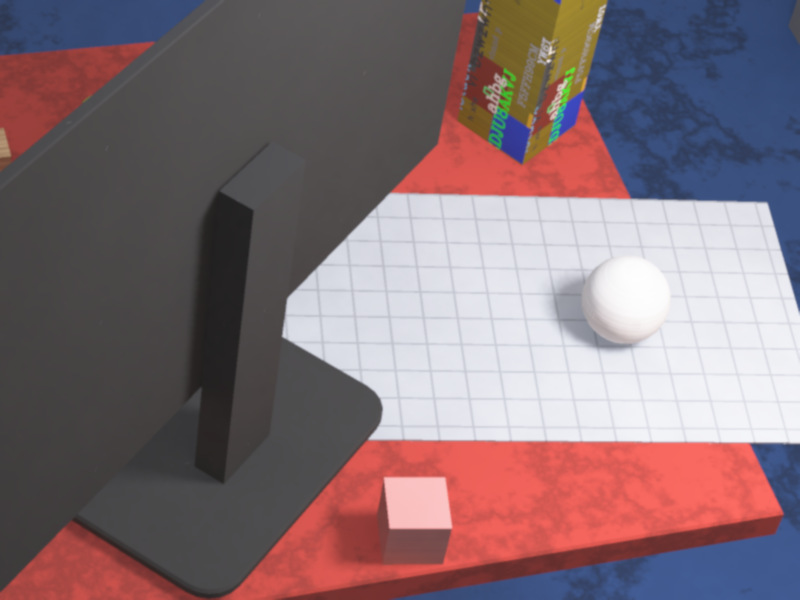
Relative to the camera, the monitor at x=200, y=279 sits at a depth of 1.30 m.
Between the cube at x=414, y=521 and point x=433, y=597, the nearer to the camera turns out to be the cube at x=414, y=521.
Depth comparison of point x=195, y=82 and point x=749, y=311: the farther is point x=749, y=311.
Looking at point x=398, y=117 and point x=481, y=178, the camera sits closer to point x=398, y=117.
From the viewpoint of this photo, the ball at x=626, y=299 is 1.55 m away.
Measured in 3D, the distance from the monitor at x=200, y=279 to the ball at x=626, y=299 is 0.38 m.
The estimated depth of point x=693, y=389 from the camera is 1.58 m.
